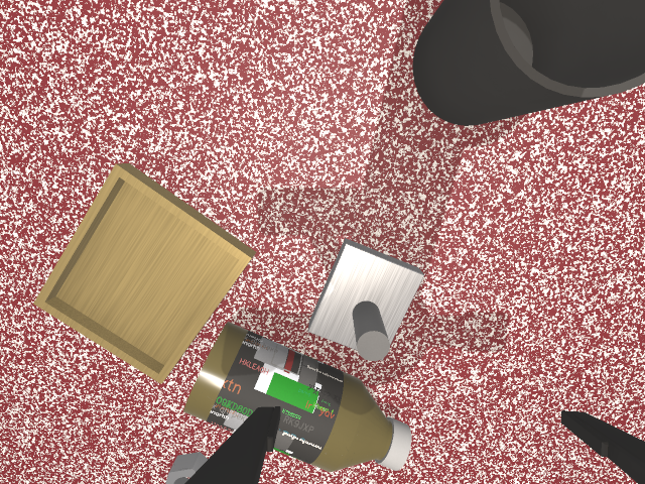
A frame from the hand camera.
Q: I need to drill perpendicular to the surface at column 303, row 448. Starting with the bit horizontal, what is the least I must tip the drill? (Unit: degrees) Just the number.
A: 79
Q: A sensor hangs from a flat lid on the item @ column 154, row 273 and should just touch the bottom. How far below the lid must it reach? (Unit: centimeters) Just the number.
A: 1.0
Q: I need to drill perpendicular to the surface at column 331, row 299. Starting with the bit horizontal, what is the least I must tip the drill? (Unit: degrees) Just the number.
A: 90
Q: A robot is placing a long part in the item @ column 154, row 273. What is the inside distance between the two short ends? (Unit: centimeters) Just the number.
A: 10.4
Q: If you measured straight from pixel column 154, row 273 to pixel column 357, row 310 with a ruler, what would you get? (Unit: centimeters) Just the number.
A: 14.1
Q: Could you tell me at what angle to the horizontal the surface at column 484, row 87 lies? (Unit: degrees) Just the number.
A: 90
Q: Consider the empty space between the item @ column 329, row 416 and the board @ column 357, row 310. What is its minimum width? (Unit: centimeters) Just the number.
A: 1.5
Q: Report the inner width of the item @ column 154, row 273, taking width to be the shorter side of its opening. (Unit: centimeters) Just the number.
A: 9.0
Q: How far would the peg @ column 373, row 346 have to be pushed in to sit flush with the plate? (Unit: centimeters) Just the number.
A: 4.4
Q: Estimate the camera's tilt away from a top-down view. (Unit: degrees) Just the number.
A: 13
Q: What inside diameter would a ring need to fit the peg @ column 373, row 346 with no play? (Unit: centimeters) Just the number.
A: 1.8
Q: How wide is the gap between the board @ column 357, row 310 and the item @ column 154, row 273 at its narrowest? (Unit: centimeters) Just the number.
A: 5.3
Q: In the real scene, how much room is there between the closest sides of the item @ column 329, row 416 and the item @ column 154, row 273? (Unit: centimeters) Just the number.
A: 1.2
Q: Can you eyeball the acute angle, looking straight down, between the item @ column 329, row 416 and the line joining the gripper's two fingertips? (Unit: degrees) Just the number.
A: 24
